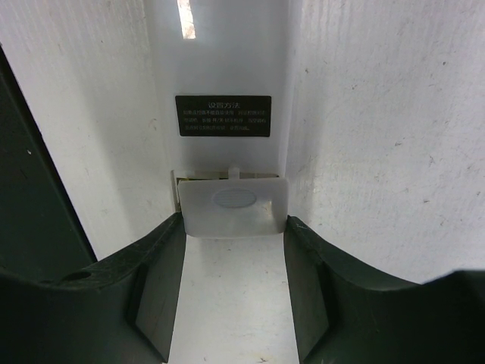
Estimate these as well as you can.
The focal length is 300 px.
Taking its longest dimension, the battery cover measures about 0.047m.
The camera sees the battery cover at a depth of 0.133m.
